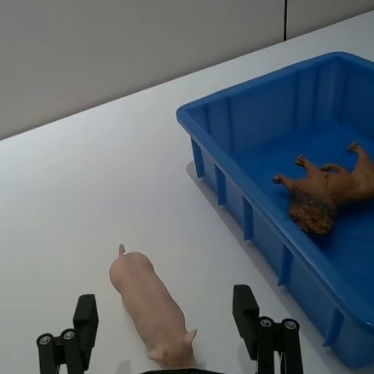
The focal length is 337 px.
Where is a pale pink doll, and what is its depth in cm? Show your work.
Pixel: (152, 307)
Endpoints: (132, 321), (171, 296)
Size in pixels = √((171 − 132)² + (321 − 296)²) = 46 px
True size ≈ 2.4 cm
Depth = focal length × true size / size in pixels = 337 × 2.4 / 46 = 17.6 cm
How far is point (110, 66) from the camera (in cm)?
49.2
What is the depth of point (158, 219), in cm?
30.5
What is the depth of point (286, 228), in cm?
17.8
